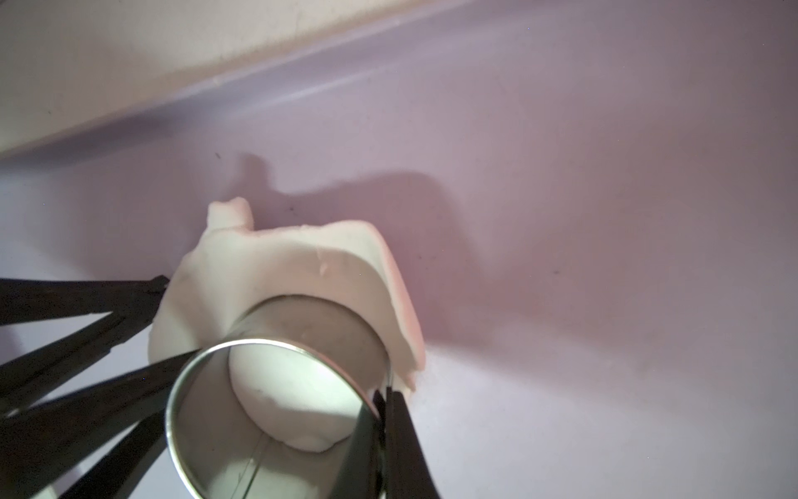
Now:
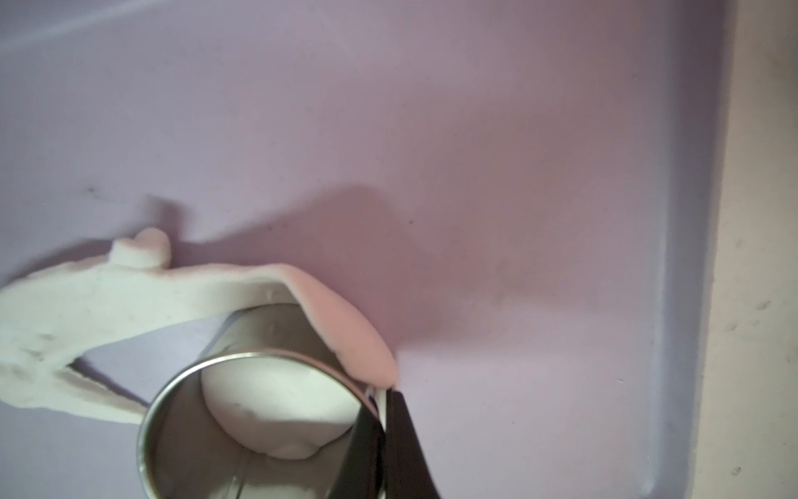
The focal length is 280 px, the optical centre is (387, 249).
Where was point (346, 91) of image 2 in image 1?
[525, 152]
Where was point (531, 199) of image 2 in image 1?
[707, 271]
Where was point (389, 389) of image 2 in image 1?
on the gripper
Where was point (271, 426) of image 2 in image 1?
moved
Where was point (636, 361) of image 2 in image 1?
out of view
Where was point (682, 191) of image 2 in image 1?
out of view
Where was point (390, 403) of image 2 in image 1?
on the gripper
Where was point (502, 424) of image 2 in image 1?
out of view
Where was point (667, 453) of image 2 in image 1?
out of view
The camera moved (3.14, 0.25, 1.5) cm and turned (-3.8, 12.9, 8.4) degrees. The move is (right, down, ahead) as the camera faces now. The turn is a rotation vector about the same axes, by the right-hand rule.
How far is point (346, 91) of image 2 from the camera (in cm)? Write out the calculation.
Match in image 1: (525, 152)
Lens distortion: small, but non-square pixels can throw off triangulation
Depth ≈ 8.4 cm
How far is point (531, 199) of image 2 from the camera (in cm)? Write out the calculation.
Match in image 1: (707, 271)
Lens distortion: small
Without the rotation = (707, 271) rotated by (3.8, -12.9, -8.4) degrees = (589, 216)
Disparity in x = 589 - 531 = 58 px
Pixels from centre = 589 - 387 = 202 px
Depth = (focal length × move right - pixels from centre × move ahead) / disparity = (280 × 3.14 - 202 × 1.5) / 58 = (879.2 - 303) / 58 = 576.2 / 58 = 9.9 cm
